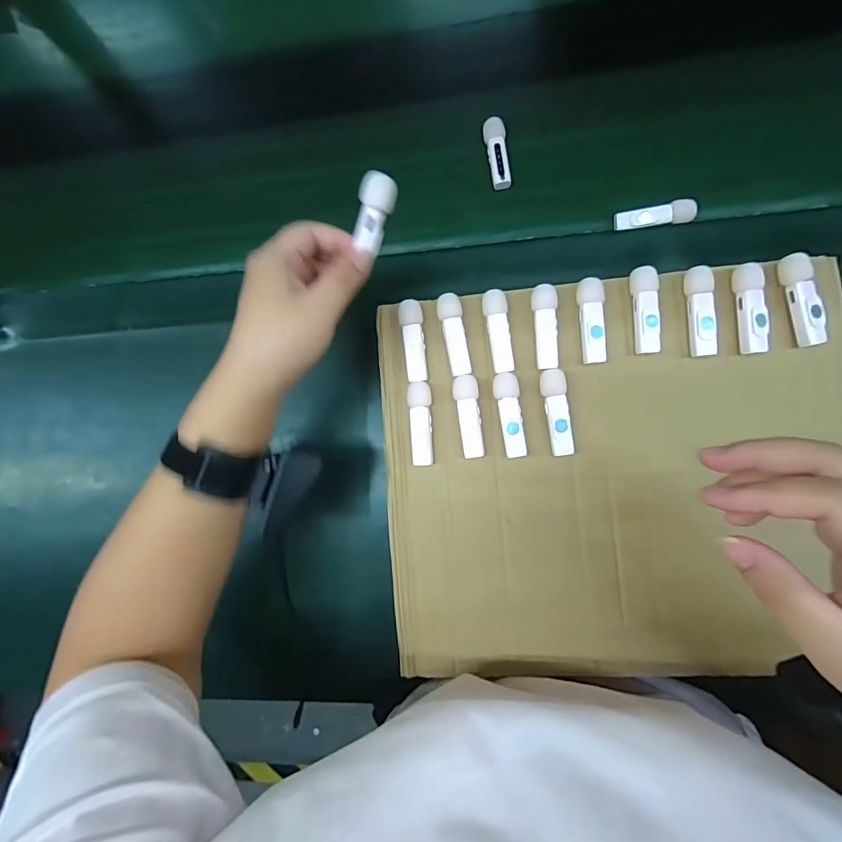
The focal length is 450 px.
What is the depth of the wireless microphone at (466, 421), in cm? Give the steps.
Edges: (463, 374), (473, 458)
Real size across the line of sight: about 6.6 cm
Size in the image = sqrt((473 - 463)^2 + (458 - 374)^2) = 85 px
Distance from the camera = focal length * real size / size in the image = 450 * 6.6 / 85 = 34.9 cm
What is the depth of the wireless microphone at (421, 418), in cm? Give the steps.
Edges: (418, 382), (424, 466)
Real size across the line of sight: about 6.7 cm
Size in the image = sqrt((424 - 418)^2 + (466 - 382)^2) = 84 px
Distance from the camera = focal length * real size / size in the image = 450 * 6.7 / 84 = 35.9 cm
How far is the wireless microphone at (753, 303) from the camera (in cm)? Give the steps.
Edges: (746, 263), (756, 353)
Real size across the line of sight: about 6.6 cm
Size in the image = sqrt((756 - 746)^2 + (353 - 263)^2) = 91 px
Distance from the camera = focal length * real size / size in the image = 450 * 6.6 / 91 = 32.6 cm
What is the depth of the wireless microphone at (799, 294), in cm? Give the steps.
Edges: (791, 254), (815, 345)
Real size across the line of sight: about 6.8 cm
Size in the image = sqrt((815 - 791)^2 + (345 - 254)^2) = 94 px
Distance from the camera = focal length * real size / size in the image = 450 * 6.8 / 94 = 32.6 cm
